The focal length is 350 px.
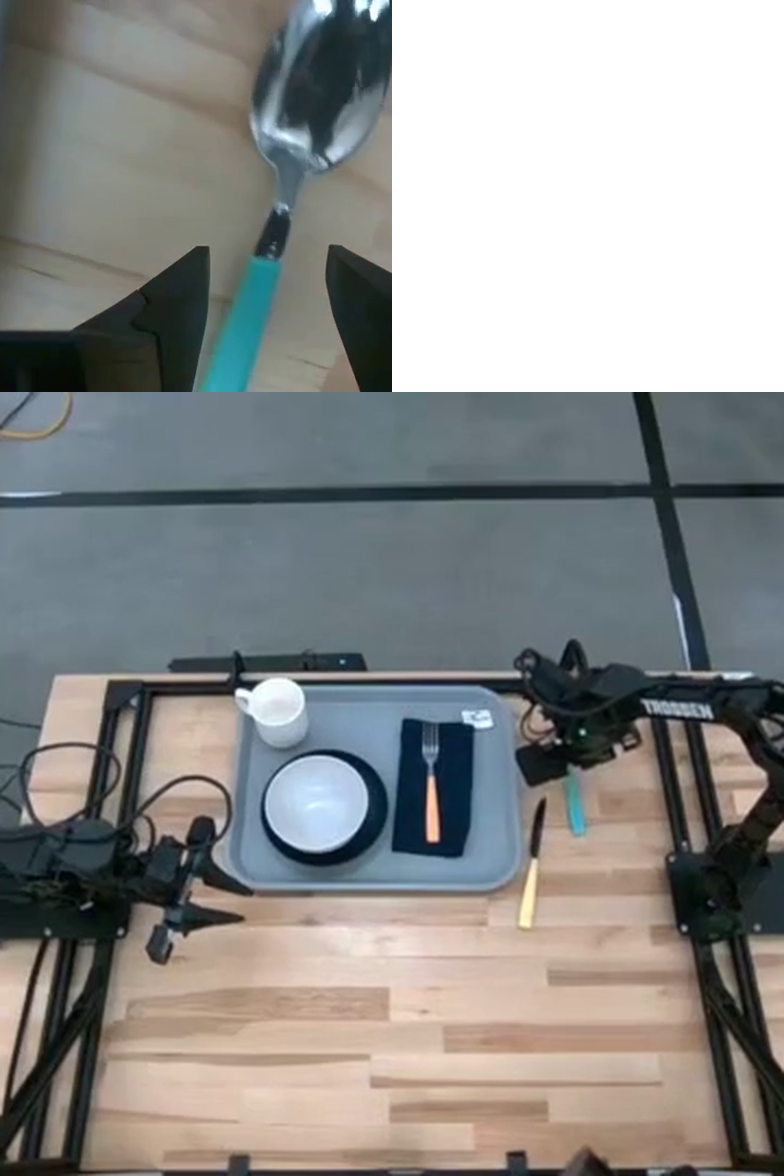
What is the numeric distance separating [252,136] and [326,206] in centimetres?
3.8

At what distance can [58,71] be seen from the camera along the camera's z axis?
0.12m

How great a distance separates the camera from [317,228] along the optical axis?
131 mm

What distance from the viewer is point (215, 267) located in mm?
136

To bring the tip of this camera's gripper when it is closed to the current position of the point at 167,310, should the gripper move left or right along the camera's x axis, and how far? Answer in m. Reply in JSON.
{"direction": "left", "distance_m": 0.028}

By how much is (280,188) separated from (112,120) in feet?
0.20

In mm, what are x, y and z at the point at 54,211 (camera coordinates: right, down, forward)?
(-49, 6, 131)

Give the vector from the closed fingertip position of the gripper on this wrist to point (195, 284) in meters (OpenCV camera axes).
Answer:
(-0.022, 0.002, -0.024)

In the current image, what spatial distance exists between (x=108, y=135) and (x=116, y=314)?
7.3cm

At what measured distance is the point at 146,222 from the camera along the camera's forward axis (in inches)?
5.20

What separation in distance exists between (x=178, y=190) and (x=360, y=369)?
79 mm

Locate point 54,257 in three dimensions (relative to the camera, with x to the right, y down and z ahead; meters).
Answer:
(-0.051, 0.022, 0.135)

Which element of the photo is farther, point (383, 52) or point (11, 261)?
point (11, 261)

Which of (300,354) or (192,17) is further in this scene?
(300,354)

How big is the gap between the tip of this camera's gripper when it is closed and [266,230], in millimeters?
18

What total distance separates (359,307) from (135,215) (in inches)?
3.21

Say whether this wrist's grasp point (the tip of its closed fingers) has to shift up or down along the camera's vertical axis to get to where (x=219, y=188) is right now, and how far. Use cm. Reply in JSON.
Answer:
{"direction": "up", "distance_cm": 2.2}

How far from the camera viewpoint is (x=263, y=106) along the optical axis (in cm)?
11.4

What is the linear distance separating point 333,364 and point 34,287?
0.409ft

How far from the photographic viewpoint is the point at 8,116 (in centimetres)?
12.3

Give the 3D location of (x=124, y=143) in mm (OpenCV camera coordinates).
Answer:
(-24, -18, 125)

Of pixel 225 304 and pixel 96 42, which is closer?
pixel 96 42

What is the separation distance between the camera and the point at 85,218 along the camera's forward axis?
0.431 feet

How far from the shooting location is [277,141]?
11.6 centimetres

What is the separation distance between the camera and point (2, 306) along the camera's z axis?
0.460 ft
